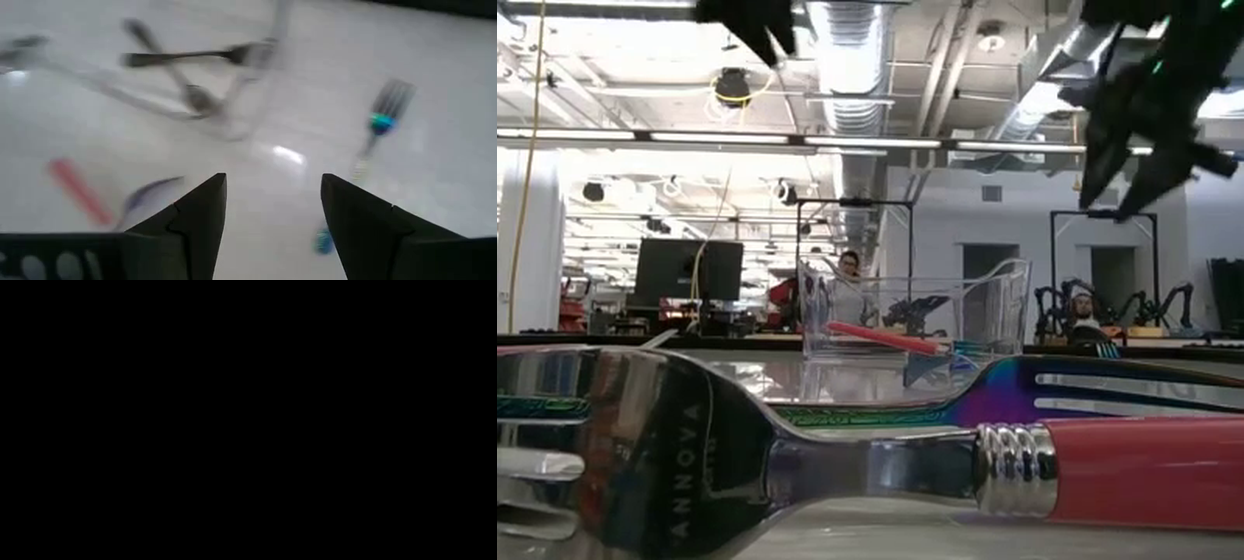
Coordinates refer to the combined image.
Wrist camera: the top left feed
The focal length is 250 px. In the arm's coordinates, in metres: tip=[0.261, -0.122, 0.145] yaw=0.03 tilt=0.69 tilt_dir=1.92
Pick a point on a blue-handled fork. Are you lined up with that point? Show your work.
Blue-handled fork: at (378, 123)
Going straight down, the gripper lands at: (299, 201)
Offset right in the picture ~ 0.081 m
Offset up in the picture ~ 0.077 m
Picture right, in the arm's axes = (cos(yaw), sin(yaw)) = (cos(0.03), sin(0.03)) = (1.000, 0.030)
Picture up, in the arm's axes = (-sin(yaw), cos(yaw)) = (-0.030, 1.000)
Move = offset right * picture right + offset up * picture up = 0.081 * (1.000, 0.030) + 0.077 * (-0.030, 1.000) = (0.079, 0.079) m
Goal = tip + move = (0.261, -0.122) + (0.079, 0.079) = (0.340, -0.043) m
Length of the move = sqrt(0.079**2 + 0.079**2) = 0.112 m
Lined up (within 0.02 m)? 0.112 >= 0.02, so no
